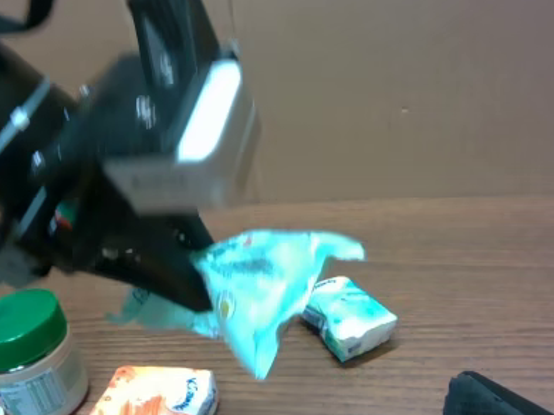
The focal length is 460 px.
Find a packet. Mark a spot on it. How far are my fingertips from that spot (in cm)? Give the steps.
Where the fingertips would meet: at (226, 393), depth ~ 9.5 cm
Packet: at (154, 411), depth ~ 30.6 cm
Ahead = object depth - fingertip depth = 30.6 - 9.5 = 21.1 cm
Right of the fingertips ~ -4.9 cm
Down from the fingertips ~ 9.0 cm
Total distance = sqrt(ahead**2 + right**2 + down**2) = sqrt(21.1**2 + (-4.9)**2 + 9.0**2) = 23.5 cm
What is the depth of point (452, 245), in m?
0.480
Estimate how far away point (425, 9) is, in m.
0.498
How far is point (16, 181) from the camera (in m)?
0.167
